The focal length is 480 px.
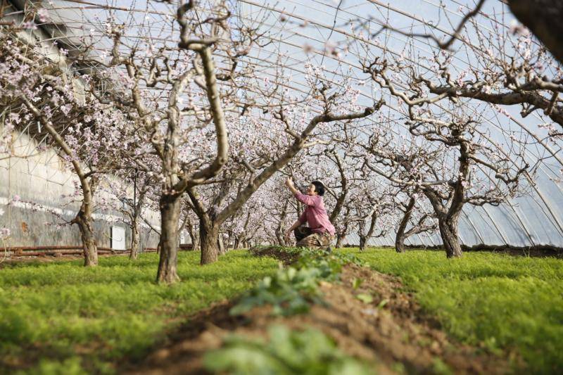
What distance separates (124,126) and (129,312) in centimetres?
828

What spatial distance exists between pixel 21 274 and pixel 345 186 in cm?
1093

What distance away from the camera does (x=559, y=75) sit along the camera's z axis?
9.33 m

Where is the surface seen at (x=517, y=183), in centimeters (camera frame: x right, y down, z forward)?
(639, -10, 1292)

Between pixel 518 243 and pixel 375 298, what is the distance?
47.6 feet

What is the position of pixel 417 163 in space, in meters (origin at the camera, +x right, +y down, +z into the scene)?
(4.19, -0.74, 14.69)

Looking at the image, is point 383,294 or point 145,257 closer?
point 383,294

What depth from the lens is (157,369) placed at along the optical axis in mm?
3076

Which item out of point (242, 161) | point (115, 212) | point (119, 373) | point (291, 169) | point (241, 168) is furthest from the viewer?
point (115, 212)

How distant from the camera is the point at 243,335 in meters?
3.22

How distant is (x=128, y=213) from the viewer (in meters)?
16.2

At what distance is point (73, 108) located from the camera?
1274cm

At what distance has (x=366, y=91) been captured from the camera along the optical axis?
17516mm

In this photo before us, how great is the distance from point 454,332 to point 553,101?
4019 mm

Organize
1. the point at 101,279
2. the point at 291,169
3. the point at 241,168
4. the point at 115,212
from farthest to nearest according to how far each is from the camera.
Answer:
the point at 115,212
the point at 291,169
the point at 241,168
the point at 101,279

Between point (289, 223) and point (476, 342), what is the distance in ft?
104

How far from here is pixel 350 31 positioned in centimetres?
1341

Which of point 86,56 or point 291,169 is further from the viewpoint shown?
point 291,169

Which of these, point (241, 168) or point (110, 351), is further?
point (241, 168)

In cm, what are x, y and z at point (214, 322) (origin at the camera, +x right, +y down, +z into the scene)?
(-62, 125, 443)

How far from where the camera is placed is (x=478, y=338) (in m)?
4.75

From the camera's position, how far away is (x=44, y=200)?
16.4 metres

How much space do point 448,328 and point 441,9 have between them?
391 inches
